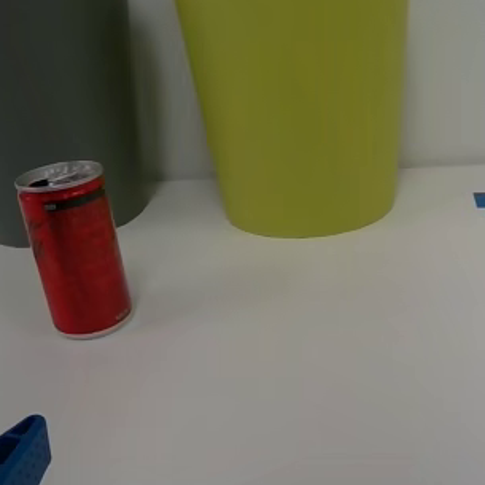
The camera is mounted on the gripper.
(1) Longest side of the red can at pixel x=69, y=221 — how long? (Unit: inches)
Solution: 4.4 inches
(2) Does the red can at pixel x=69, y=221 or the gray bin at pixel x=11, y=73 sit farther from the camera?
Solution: The gray bin
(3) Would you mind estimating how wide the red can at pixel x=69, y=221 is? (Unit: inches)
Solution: 1.9 inches
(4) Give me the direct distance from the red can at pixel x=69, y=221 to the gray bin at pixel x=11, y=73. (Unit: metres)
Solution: 0.187 metres
